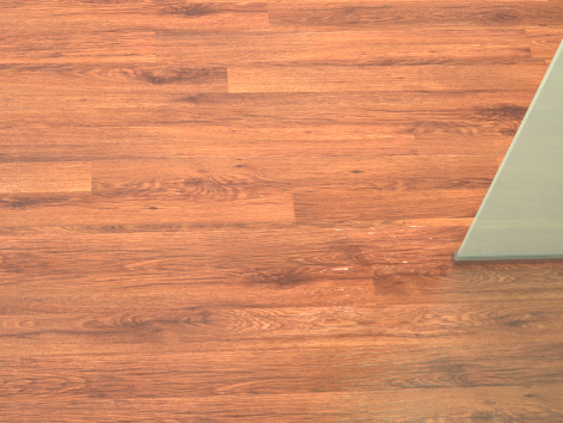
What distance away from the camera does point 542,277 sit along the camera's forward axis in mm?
3022

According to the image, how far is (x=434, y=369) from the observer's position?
9.29ft

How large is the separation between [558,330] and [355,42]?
1126 mm

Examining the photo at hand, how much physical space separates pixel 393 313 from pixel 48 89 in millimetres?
1246

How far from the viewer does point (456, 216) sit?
310 centimetres

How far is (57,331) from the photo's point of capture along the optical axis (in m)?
2.77

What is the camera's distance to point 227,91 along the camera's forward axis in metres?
3.27

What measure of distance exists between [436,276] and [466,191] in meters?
0.31

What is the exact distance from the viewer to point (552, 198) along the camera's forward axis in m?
2.77

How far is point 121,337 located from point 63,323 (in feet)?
0.52

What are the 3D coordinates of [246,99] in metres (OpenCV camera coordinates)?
(-0.11, -0.34, 3.26)

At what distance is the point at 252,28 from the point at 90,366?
1.28 meters

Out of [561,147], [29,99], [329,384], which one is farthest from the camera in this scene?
[29,99]

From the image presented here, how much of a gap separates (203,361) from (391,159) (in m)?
0.87

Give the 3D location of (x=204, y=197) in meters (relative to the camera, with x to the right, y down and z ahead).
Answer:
(-0.22, -0.04, 3.05)

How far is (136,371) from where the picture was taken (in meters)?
2.74

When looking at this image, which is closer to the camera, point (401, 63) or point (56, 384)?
point (56, 384)

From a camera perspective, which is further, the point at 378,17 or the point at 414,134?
the point at 378,17

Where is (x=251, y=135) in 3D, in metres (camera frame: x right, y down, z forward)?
(-0.09, -0.23, 3.18)

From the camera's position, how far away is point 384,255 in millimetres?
3007

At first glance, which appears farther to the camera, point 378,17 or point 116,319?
point 378,17

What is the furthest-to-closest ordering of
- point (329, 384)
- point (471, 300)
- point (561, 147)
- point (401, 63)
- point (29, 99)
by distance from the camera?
point (401, 63), point (29, 99), point (471, 300), point (329, 384), point (561, 147)

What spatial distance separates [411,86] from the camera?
3351 millimetres
